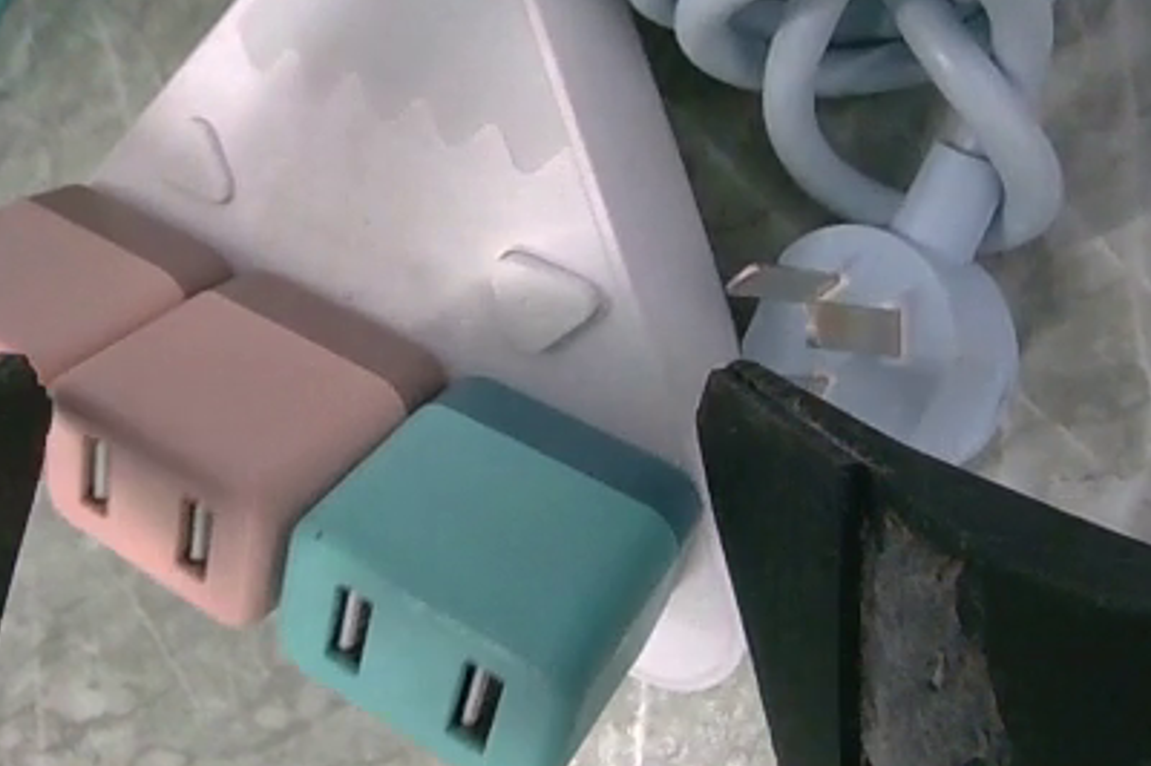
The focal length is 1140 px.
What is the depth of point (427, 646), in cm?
13.4
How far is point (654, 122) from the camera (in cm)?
15.8
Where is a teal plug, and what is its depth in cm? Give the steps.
Pixel: (479, 583)
Edges: (385, 720), (575, 421)
Span in pixels = sqrt((575 - 385)^2 + (720 - 421)^2) = 354 px
Physical span ≈ 4.6 cm
Depth = focal length * physical span / span in pixels = 1140 * 4.6 / 354 = 14.8 cm
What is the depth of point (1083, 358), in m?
0.165
